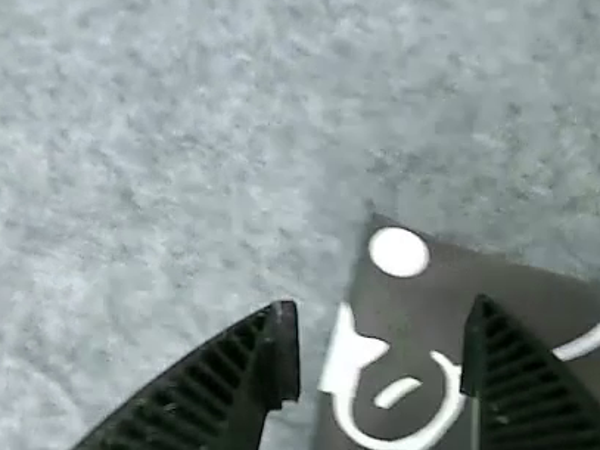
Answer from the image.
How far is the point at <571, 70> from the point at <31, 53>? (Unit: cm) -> about 11.5 centimetres
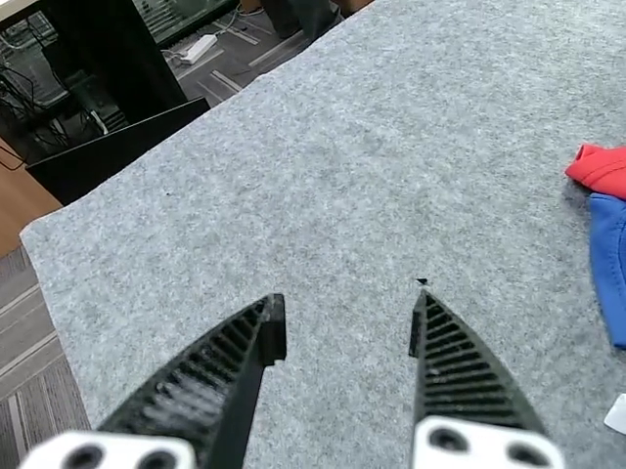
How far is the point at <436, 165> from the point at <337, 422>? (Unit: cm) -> about 19.5 centimetres
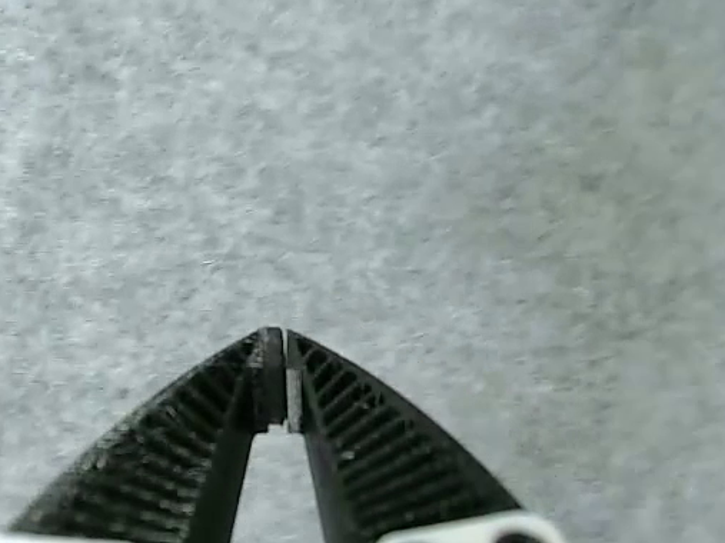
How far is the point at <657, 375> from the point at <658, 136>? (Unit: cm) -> about 8.7 centimetres
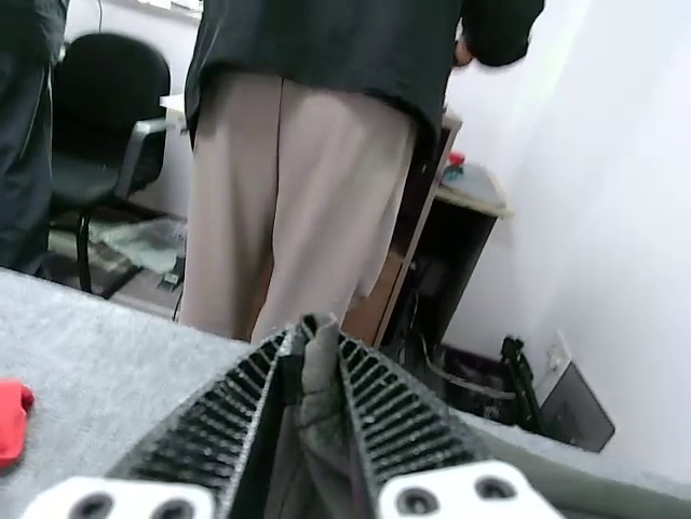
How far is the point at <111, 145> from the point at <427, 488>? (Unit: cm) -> about 193.6 centimetres
